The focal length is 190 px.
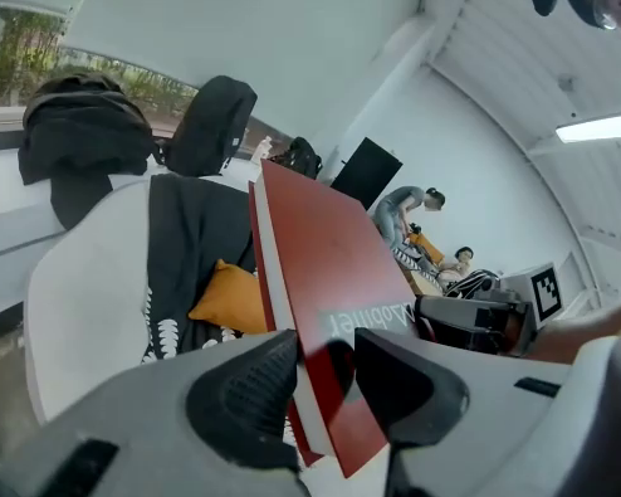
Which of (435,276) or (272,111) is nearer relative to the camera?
(272,111)

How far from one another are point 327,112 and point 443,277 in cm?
226.7

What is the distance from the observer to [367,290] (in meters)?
0.132

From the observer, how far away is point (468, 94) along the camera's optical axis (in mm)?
1590

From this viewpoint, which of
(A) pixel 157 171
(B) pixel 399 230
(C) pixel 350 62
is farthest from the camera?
(B) pixel 399 230

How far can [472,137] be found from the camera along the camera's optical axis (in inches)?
71.45

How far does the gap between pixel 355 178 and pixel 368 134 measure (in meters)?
1.184

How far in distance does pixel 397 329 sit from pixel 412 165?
2715mm

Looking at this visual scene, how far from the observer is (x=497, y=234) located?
2068 millimetres

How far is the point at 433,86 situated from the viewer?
69.04 inches

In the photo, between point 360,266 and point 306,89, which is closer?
point 360,266

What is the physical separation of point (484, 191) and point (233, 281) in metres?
3.149

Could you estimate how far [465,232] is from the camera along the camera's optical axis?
7.296 feet

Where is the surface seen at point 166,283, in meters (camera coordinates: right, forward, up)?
(-0.346, 0.400, -0.088)

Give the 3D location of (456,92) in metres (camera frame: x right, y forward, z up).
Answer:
(1.991, 1.674, 2.139)

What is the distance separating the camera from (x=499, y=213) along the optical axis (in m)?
1.976

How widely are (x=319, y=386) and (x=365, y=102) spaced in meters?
1.956

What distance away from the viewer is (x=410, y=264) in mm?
2054

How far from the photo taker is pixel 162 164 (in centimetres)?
54.9

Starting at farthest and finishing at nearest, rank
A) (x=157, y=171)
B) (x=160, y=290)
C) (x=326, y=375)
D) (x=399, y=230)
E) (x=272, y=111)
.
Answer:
(x=399, y=230) > (x=272, y=111) > (x=157, y=171) > (x=160, y=290) > (x=326, y=375)

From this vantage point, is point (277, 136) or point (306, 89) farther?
point (277, 136)

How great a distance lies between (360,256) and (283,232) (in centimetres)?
6.3

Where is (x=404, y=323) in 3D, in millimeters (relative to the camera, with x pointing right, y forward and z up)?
(73, 136, -61)
